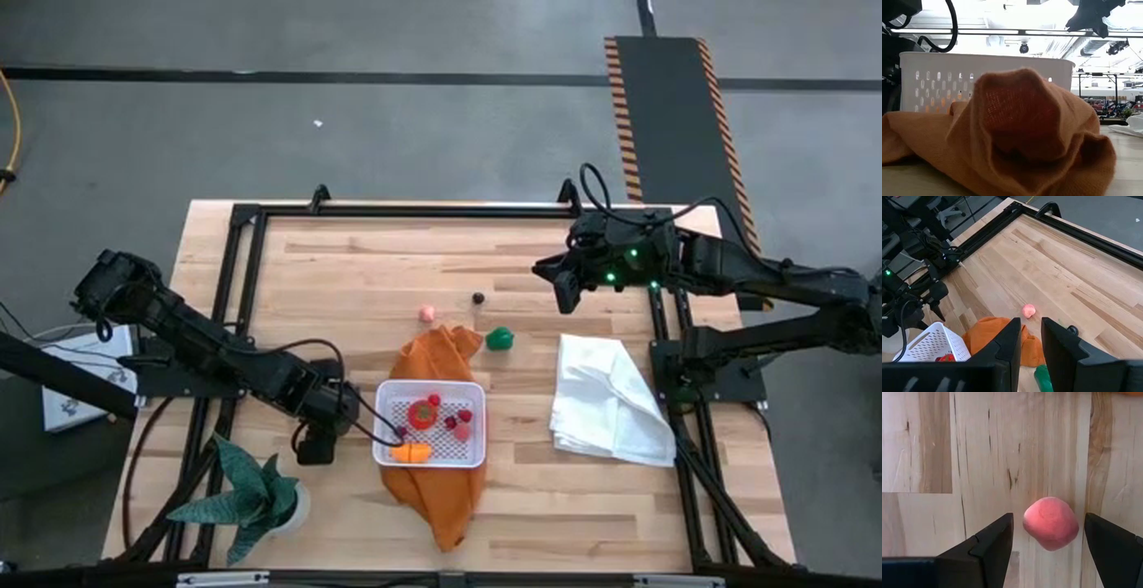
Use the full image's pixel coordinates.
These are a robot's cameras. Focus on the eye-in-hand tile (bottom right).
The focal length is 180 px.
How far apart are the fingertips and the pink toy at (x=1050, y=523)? Estimated at 8mm.
